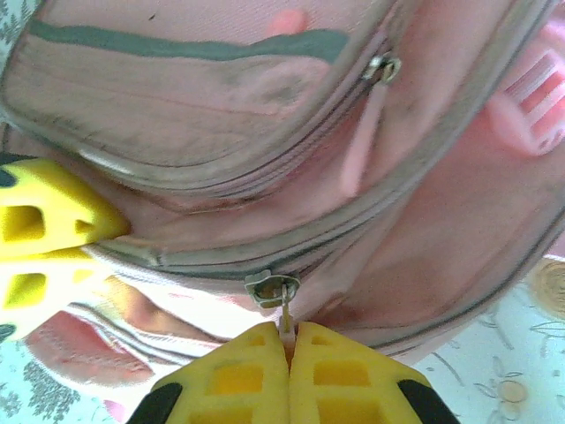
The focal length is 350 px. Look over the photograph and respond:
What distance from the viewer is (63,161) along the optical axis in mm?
127

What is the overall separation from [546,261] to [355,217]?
0.167m

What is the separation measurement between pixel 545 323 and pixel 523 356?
2.1cm

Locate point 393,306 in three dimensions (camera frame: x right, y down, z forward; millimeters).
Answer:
(31, 27, 98)

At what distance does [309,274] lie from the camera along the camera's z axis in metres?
0.090

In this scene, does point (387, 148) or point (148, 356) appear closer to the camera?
point (387, 148)

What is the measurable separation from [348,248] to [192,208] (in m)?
0.050

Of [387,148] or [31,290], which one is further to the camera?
[31,290]

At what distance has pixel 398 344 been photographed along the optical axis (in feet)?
0.315

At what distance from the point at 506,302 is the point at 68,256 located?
212 millimetres

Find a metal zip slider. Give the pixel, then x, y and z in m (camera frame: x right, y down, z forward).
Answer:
(272, 288), at (-0.003, 0.020, 0.089)

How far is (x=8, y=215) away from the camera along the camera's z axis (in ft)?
0.315

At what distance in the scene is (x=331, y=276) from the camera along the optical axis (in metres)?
0.090

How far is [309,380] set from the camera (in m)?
0.065

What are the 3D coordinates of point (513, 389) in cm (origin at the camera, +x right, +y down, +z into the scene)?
(12.2, 9.5, 18.2)

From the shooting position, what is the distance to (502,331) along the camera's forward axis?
0.617 ft

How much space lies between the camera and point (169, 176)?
0.340ft

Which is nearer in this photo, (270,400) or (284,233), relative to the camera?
(270,400)
